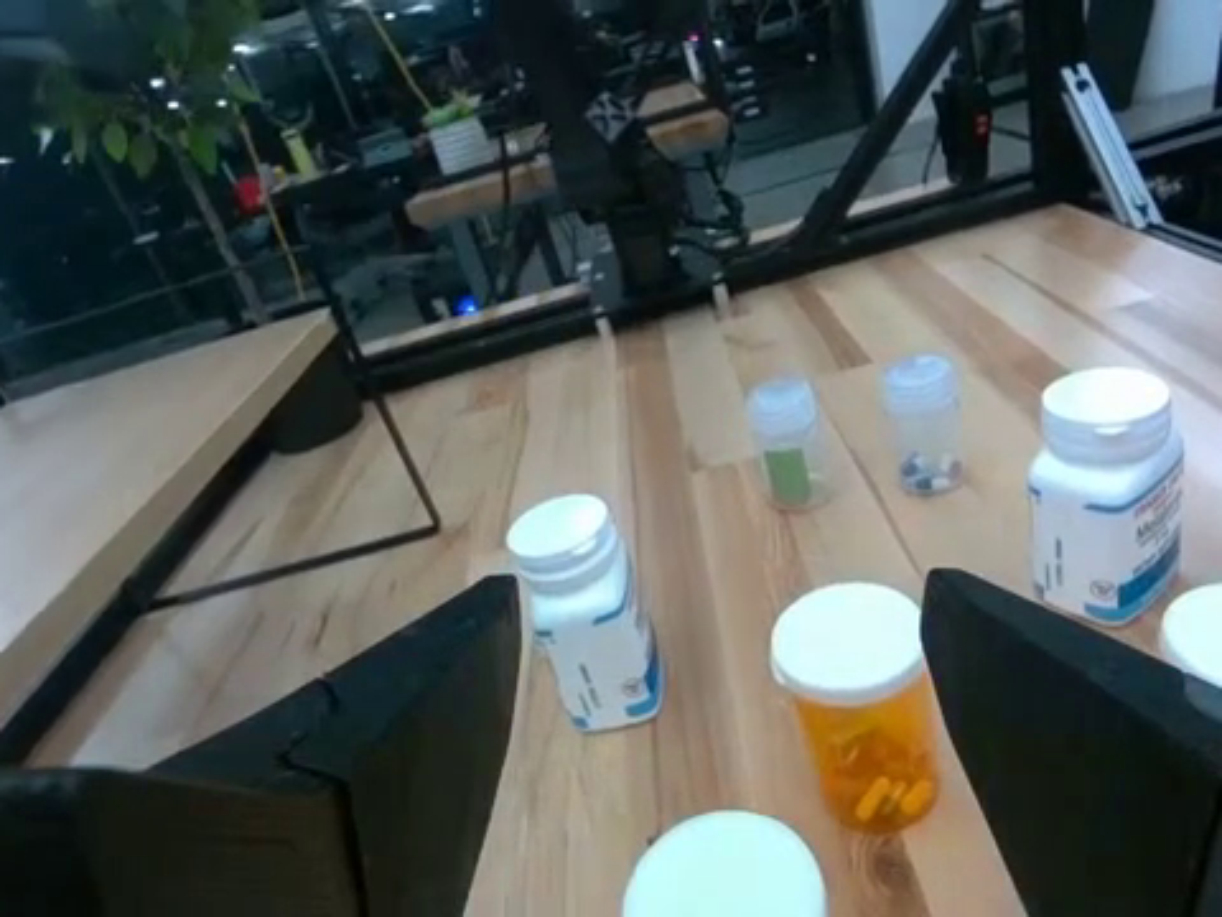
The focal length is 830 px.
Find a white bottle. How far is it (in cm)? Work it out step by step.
Pixel: (594, 632)
Opposite edges: (548, 503), (625, 725)
Apparent size = sqrt((625 - 548)^2 + (725 - 503)^2) = 235 px
Real size: about 9.1 cm
Depth = focal length * real size / apparent size = 830 * 9.1 / 235 = 32.1 cm
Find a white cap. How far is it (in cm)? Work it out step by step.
Pixel: (729, 867)
Opposite edges: (640, 863), (815, 863)
Apparent size = 815 - 640 = 175 px
Real size: about 4.0 cm
Depth = focal length * real size / apparent size = 830 * 4.0 / 175 = 19.0 cm
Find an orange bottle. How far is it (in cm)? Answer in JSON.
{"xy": [849, 653], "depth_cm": 22.9}
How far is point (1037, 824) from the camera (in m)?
0.080
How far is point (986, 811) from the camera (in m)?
0.090
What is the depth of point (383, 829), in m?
0.066
